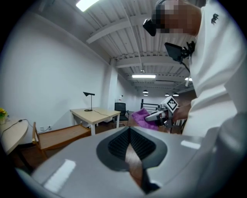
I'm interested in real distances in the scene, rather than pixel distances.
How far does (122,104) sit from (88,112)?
1.340 metres

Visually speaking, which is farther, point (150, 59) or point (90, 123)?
point (150, 59)

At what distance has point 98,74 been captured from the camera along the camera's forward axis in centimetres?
184.0

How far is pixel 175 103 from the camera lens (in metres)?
0.241

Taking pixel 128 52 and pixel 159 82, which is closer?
pixel 128 52

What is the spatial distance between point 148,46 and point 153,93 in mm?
4203

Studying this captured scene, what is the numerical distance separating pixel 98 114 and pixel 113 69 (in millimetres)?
1859

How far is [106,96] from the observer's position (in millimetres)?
2101

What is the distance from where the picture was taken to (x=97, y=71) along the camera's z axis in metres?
1.749

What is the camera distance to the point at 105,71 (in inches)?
82.61

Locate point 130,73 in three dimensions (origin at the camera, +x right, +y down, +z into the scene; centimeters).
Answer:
(41.1, -162.9, 376.2)

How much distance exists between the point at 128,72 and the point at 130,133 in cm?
387.1

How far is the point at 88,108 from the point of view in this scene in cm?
148.0

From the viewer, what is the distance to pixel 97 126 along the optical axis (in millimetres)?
1782

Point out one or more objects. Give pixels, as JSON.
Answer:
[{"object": "shelf", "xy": [61, 135]}]

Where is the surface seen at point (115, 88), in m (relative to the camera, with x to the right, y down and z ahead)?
(-0.379, -0.396, 2.528)

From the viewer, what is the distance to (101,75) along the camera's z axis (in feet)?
6.425
